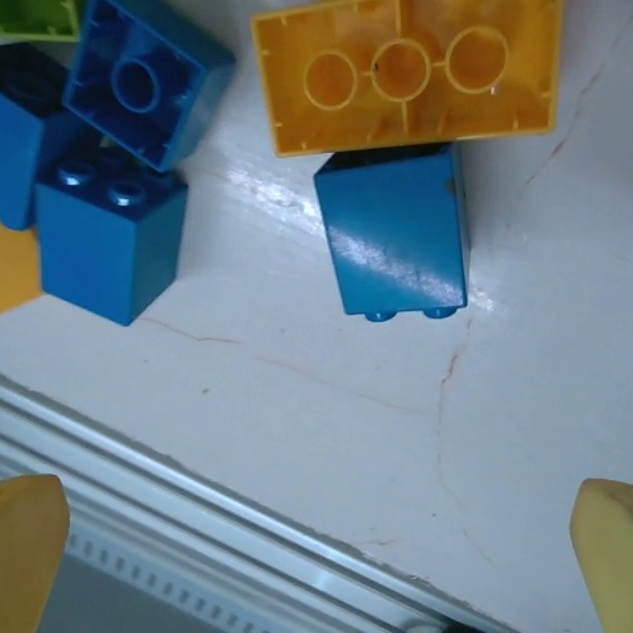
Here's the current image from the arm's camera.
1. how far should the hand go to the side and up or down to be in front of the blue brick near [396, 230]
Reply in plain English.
Shift 18 millimeters to the right and 36 millimeters up.
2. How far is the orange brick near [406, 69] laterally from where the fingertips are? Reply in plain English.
19 millimeters to the right, roughly.
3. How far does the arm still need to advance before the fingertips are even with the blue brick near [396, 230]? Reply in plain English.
49 millimeters ahead.
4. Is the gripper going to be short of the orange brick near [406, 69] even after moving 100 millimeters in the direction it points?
No
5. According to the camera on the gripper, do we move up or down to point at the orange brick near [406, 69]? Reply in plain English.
Up from the camera's view.
